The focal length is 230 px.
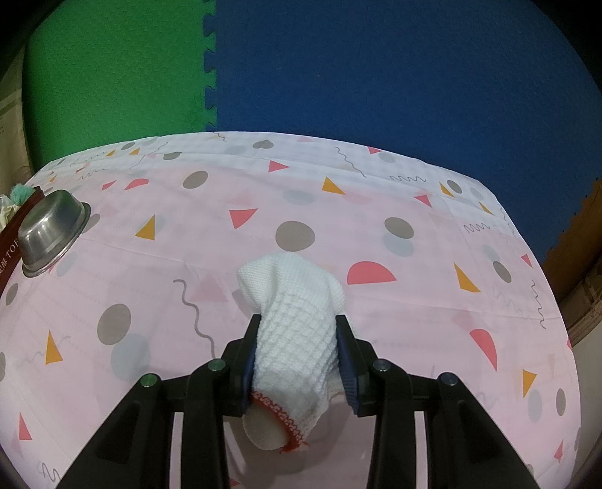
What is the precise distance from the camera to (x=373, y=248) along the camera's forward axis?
18.6cm

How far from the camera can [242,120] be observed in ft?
1.15

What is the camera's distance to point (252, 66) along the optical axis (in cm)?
27.4

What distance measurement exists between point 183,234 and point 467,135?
18.72 inches

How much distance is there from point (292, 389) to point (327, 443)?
0.05 metres

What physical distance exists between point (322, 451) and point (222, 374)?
7.2 cm

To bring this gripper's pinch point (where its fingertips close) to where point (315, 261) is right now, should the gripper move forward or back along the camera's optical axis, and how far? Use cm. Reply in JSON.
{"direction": "forward", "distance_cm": 4.2}

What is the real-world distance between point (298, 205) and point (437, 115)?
0.32 meters

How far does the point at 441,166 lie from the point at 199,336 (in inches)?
18.00

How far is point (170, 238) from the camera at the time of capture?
0.577ft

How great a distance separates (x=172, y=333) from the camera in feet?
0.40

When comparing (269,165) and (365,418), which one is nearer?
(365,418)

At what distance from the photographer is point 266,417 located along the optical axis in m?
0.07

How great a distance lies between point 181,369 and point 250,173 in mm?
220

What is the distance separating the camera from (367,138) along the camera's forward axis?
344 mm

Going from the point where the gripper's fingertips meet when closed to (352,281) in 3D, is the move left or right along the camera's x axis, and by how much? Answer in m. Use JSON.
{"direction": "right", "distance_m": 0.039}

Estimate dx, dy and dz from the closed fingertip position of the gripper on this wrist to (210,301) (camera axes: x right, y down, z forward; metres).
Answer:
(-0.057, -0.009, 0.012)

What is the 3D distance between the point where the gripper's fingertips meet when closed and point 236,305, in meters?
0.04

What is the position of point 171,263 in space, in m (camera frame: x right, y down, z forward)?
(-0.097, 0.003, 0.159)

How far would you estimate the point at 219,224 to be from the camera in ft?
0.63

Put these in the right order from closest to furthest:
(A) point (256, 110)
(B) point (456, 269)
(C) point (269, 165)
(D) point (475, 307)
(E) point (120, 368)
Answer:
1. (E) point (120, 368)
2. (D) point (475, 307)
3. (B) point (456, 269)
4. (C) point (269, 165)
5. (A) point (256, 110)

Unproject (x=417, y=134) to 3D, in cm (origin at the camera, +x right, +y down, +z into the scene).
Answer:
(21.1, -21.8, 31.9)

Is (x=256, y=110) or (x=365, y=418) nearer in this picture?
(x=365, y=418)

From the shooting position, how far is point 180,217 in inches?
7.68

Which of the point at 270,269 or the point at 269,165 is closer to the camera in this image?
the point at 270,269

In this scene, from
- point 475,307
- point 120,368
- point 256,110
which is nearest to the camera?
point 120,368

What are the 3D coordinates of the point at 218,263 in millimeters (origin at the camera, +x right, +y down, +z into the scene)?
(-58, 3, 163)
